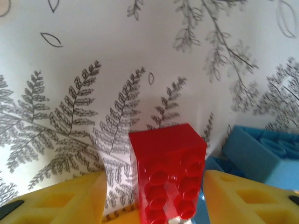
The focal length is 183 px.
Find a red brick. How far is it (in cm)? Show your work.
Location: (167, 173)
Edge pixels: (138, 179), (203, 169)
Size in pixels = sqrt((203 - 138)**2 + (179 - 169)**2) = 66 px
Physical size ~ 3.0 cm
Depth = focal length * physical size / size in pixels = 183 * 3.0 / 66 = 8.3 cm
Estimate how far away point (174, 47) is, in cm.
7.5
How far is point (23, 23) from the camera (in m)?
0.057
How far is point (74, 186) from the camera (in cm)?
7.4
